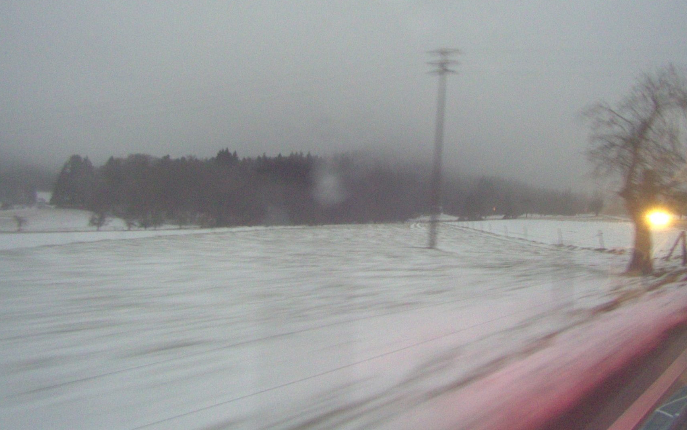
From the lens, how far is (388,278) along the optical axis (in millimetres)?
11626

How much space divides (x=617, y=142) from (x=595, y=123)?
1.23 metres

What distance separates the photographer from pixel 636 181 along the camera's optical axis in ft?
50.5

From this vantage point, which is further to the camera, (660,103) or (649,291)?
(660,103)

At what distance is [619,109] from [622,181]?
9.23ft

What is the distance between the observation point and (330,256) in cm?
1979

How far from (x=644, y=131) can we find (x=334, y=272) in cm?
1261

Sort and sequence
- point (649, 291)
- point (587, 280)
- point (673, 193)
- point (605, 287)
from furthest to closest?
point (673, 193) → point (587, 280) → point (605, 287) → point (649, 291)

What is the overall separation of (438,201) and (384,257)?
345 inches

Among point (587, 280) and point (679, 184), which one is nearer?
point (587, 280)

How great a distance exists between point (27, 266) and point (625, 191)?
24047 millimetres

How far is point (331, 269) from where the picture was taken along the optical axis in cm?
1450

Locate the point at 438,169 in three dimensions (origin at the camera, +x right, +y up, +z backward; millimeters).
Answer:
(6271, 2849, -26206)

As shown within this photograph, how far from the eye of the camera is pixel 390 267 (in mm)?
15008

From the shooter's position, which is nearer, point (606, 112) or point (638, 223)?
point (638, 223)

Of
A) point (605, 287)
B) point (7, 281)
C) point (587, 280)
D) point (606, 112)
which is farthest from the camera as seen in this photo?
point (606, 112)

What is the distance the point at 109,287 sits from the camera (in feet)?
36.0

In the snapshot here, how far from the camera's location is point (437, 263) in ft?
54.4

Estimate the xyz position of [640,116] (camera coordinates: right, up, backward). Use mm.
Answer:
(11753, 3740, -15622)

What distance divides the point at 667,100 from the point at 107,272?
857 inches

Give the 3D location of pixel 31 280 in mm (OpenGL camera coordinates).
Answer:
(-9691, -1966, -12565)

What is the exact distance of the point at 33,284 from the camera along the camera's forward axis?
11.6 meters

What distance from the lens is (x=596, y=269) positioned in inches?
586
